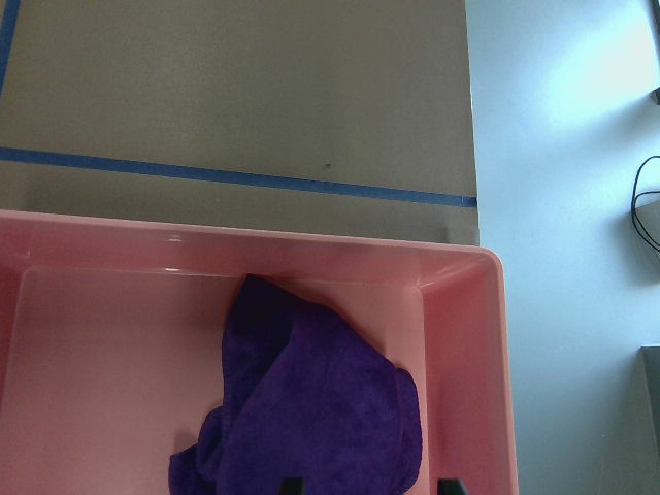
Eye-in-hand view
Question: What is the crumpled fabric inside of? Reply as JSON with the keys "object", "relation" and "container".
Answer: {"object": "purple cloth", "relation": "in", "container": "pink bin"}

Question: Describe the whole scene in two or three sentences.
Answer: A pink plastic bin holds a crumpled purple cloth. Behind the bin is a flat brown surface marked with strips of blue tape. To the right is a pale, bluish-grey surface with a thin black cable at the edge of the view.

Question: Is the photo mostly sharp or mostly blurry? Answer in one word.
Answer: Sharp

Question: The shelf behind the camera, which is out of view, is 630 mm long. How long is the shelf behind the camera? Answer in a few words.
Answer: 630 mm long

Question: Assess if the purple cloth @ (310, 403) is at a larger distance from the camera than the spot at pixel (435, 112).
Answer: No.

